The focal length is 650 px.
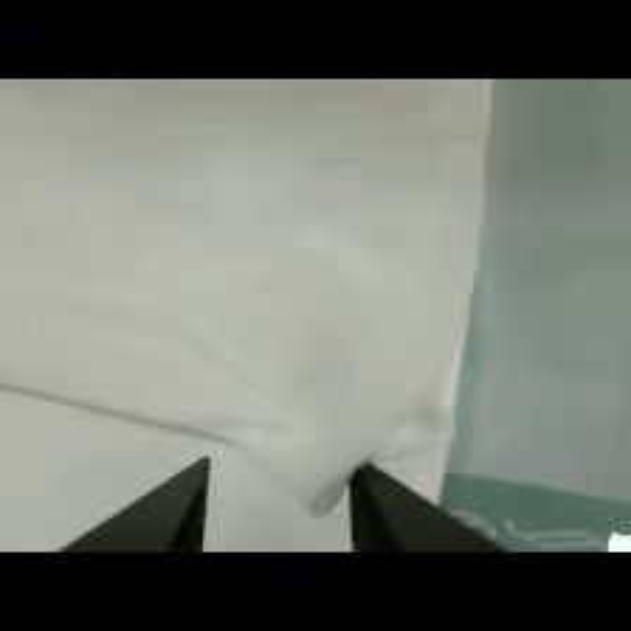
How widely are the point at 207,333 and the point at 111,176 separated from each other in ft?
0.203

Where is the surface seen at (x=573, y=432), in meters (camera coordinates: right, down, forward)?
(0.087, 0.024, 0.189)

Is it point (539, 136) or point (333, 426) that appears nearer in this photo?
point (539, 136)

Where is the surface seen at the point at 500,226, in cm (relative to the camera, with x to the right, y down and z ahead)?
(6.0, -3.3, 17.1)

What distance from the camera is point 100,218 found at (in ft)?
0.736

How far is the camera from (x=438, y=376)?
0.198 m

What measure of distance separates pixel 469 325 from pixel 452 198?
0.037 m

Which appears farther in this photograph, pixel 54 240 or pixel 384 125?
pixel 54 240

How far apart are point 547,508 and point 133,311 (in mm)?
155

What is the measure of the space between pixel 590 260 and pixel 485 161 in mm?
37

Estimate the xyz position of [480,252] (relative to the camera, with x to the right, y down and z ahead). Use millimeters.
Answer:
(56, -27, 176)

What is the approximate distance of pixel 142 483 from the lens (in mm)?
276

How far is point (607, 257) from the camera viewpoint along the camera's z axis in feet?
0.537

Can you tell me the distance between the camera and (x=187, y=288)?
223mm

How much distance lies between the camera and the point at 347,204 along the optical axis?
185 mm

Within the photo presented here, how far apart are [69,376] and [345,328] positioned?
0.125 m

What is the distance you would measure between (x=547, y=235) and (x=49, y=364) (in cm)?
19.5

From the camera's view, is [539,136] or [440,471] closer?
[539,136]

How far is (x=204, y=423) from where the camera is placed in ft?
0.813

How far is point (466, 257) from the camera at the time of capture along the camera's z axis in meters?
0.180

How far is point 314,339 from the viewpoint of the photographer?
8.31 inches
